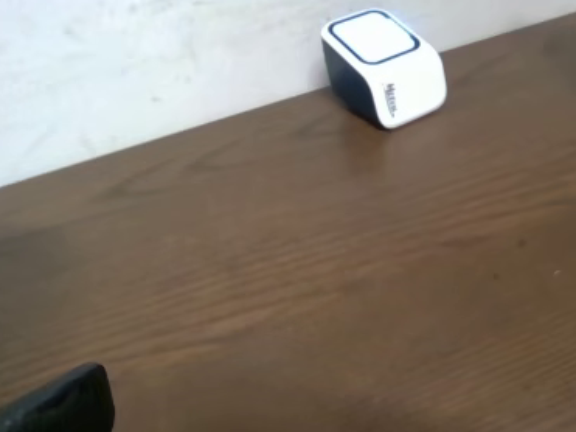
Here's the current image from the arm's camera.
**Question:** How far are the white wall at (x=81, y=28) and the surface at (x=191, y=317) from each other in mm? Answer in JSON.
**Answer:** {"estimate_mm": 342}

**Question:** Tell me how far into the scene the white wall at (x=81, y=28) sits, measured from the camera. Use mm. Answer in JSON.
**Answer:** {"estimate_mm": 527}

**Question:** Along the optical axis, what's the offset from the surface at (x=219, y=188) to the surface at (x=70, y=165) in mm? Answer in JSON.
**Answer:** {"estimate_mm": 111}

